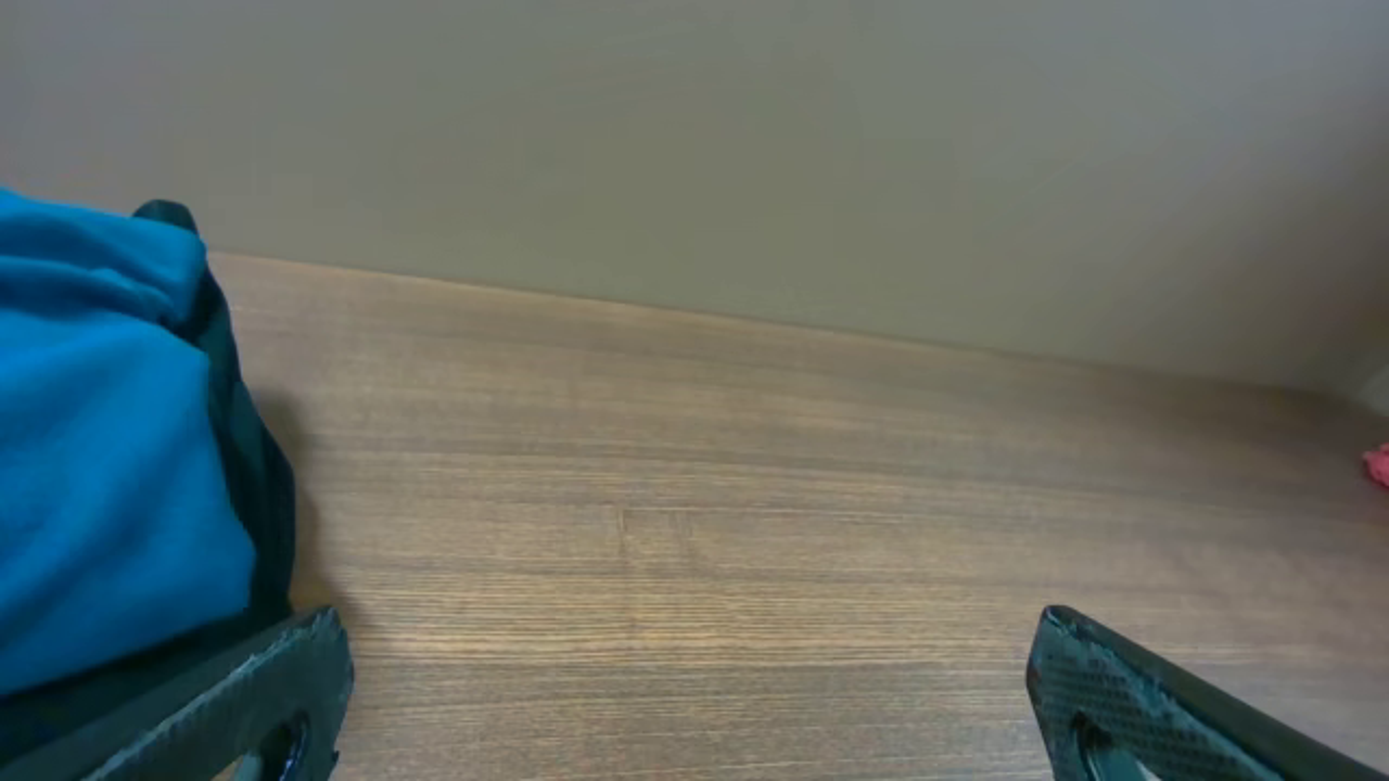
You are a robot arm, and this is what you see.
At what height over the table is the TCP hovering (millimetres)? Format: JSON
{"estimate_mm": 175}

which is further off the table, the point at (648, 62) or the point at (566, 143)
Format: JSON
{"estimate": "point at (648, 62)"}

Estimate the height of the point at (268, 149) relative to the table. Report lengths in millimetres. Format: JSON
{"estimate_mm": 85}

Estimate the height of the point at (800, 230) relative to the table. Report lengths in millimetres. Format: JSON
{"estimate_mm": 91}

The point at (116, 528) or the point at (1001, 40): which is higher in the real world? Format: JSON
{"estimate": "point at (1001, 40)"}

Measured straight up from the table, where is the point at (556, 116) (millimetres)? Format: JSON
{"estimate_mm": 145}

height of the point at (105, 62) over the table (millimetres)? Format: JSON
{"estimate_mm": 125}

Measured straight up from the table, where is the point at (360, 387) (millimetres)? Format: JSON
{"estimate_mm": 0}

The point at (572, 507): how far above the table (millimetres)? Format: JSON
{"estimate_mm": 0}

